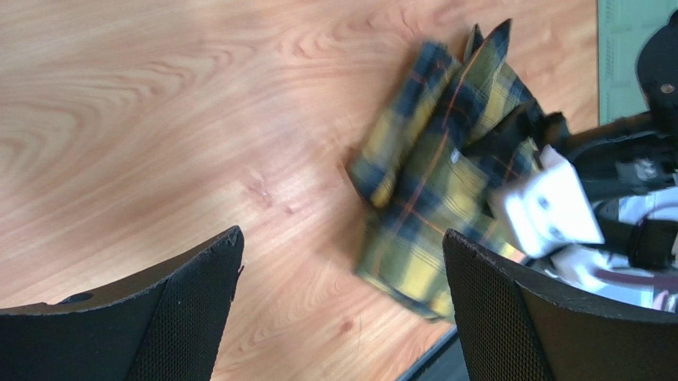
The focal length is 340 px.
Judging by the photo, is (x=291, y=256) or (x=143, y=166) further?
(x=291, y=256)

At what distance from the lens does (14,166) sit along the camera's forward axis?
0.190 m

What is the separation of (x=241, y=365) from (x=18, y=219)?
7.52 inches

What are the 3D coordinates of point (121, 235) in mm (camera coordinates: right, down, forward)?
(-146, 27, 224)

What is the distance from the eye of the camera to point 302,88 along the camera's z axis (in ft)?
0.899

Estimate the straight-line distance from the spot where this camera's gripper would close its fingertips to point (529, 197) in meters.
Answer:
0.130

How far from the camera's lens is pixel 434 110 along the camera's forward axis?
1.088 feet

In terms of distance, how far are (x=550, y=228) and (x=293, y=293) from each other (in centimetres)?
20.7

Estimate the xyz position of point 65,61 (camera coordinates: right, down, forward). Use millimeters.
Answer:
(-158, -75, 193)

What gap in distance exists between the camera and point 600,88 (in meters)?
0.543

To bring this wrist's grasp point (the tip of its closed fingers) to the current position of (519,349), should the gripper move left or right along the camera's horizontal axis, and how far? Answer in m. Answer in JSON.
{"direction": "right", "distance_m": 0.044}

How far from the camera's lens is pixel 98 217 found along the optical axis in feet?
0.707

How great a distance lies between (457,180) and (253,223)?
0.189 metres

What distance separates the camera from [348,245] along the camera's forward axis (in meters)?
0.329

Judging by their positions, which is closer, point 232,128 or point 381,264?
point 232,128

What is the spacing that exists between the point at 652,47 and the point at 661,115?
36 millimetres

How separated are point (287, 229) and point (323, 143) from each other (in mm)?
79

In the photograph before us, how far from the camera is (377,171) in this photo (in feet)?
1.041

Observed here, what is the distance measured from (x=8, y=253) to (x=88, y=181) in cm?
5.6

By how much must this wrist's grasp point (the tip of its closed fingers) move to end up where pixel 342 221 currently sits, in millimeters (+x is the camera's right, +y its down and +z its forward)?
(0, 7, 170)

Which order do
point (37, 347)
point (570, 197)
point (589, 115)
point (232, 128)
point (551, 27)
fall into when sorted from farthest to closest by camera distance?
point (589, 115) → point (551, 27) → point (232, 128) → point (570, 197) → point (37, 347)

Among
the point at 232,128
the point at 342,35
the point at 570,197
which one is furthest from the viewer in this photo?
the point at 342,35

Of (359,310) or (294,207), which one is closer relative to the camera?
(294,207)

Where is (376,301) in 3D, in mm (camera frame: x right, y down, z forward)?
(35, 114, 363)

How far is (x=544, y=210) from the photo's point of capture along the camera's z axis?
0.208 m

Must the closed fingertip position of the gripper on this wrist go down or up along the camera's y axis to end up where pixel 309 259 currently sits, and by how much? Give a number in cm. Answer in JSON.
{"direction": "down", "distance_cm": 4.0}

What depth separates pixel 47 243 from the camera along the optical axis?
20.4 centimetres
